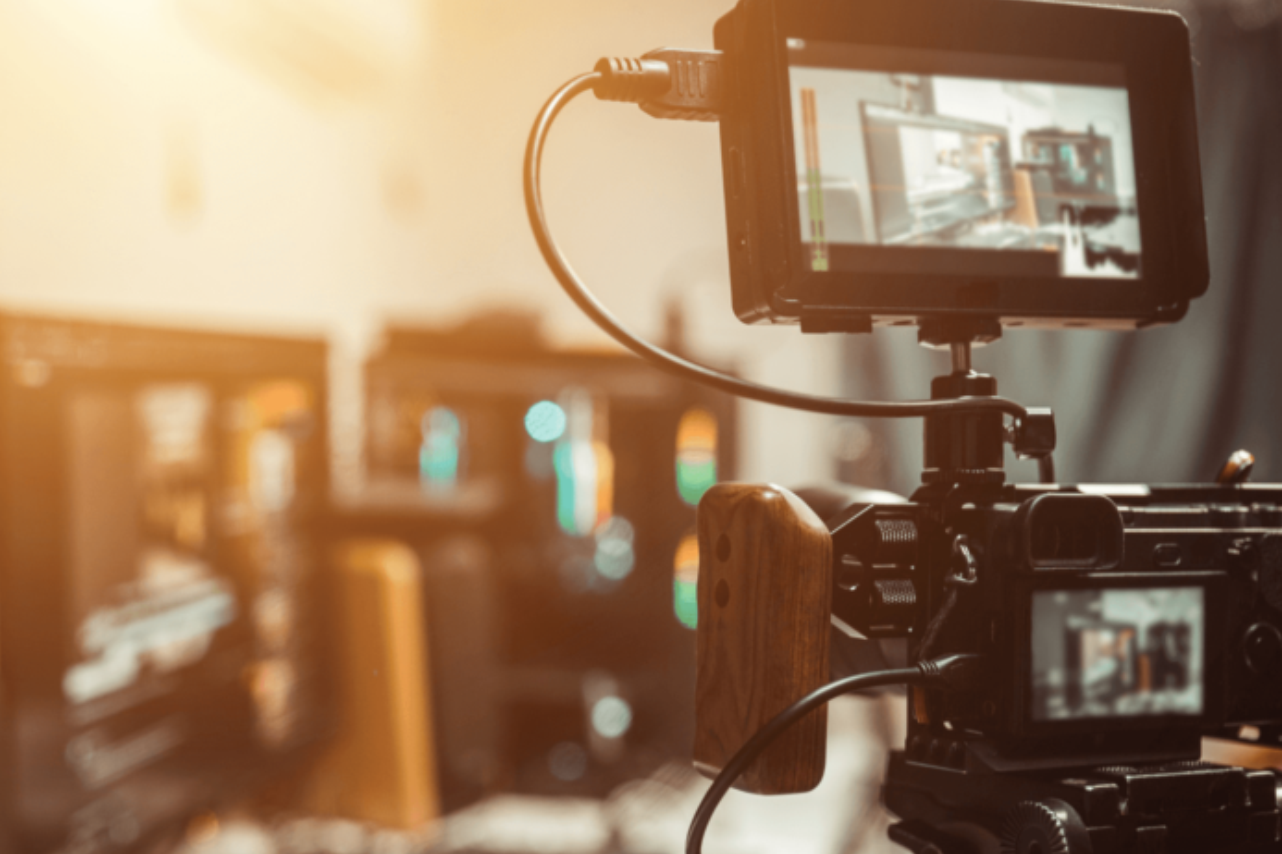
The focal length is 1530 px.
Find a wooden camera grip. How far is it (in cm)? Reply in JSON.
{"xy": [763, 633], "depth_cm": 46.7}
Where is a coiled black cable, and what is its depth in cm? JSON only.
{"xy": [685, 365], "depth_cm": 49.1}
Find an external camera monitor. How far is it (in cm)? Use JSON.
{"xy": [959, 163], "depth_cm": 49.6}
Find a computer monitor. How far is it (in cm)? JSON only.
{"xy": [148, 583], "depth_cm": 100.6}
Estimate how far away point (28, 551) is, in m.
0.881
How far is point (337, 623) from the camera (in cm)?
131.8
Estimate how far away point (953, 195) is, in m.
0.496
